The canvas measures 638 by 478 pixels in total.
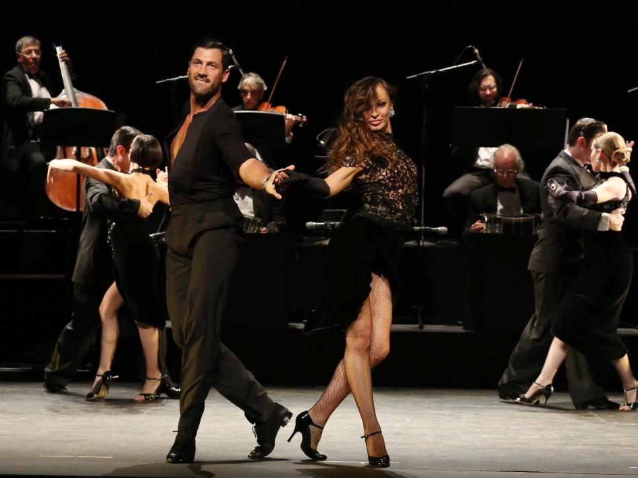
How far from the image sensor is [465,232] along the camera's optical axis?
46.7 ft

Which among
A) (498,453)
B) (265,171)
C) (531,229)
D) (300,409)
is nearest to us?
(265,171)

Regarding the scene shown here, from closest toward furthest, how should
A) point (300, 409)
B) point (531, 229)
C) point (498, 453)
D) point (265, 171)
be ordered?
1. point (265, 171)
2. point (498, 453)
3. point (300, 409)
4. point (531, 229)

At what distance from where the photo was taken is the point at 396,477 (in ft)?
24.4

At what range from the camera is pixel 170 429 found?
9537 mm

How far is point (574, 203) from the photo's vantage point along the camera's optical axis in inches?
428

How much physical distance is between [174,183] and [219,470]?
1165 millimetres

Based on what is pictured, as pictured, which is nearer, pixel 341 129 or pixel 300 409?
pixel 341 129

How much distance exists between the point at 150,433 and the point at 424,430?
4.62 ft

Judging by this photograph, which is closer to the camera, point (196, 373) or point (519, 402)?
point (196, 373)

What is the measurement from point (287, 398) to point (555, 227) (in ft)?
6.21

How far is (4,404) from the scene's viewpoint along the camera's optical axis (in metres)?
10.9

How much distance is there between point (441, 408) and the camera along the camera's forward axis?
11.2 meters

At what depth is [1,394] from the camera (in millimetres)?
11544

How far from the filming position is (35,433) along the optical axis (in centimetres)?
928

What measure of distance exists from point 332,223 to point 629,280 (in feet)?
9.67

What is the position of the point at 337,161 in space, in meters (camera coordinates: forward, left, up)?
(7.86, -0.08, 0.31)

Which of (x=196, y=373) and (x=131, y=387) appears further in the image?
(x=131, y=387)

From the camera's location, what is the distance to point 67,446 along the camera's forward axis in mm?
8605

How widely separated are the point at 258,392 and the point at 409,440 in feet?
4.32

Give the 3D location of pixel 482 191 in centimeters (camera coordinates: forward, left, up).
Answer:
(1464, -123, 35)

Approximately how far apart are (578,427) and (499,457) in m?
1.74

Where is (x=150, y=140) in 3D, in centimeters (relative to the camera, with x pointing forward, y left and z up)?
(1105, 95, 56)
